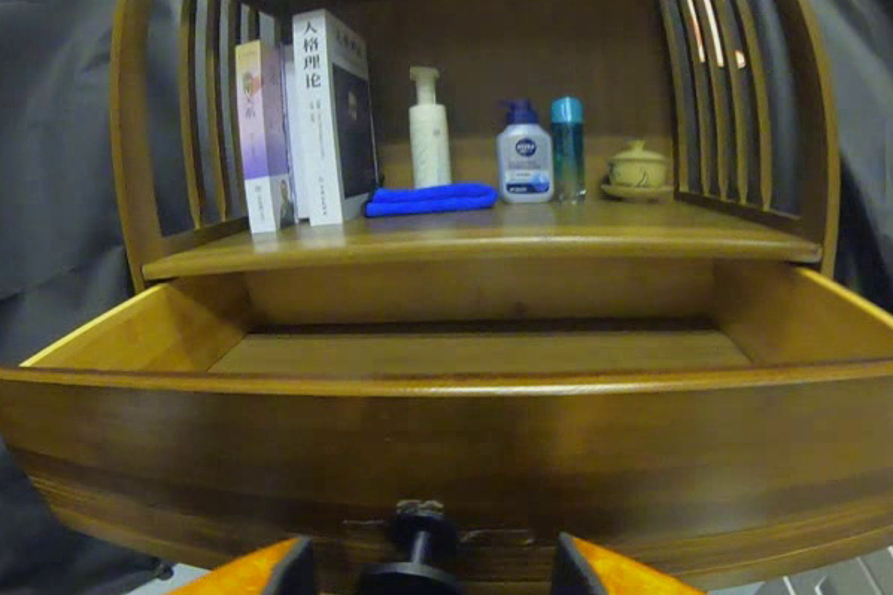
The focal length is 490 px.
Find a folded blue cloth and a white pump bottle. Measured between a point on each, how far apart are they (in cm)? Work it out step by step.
Folded blue cloth: pixel (431, 200), depth ~ 47.6 cm
White pump bottle: pixel (428, 131), depth ~ 49.3 cm
Offset across the image ~ 10.5 cm
Depth offset = 49.3 - 47.6 = 1.7 cm
Distance = sqrt(offset across the image**2 + depth offset**2) = sqrt(10.5**2 + 1.7**2) = 10.6 cm
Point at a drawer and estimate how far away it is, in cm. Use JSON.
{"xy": [492, 454], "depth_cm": 15.5}
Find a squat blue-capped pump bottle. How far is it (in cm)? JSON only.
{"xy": [527, 155], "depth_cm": 49.1}
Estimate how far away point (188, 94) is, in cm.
37.0
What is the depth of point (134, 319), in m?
0.318
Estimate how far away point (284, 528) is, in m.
0.188
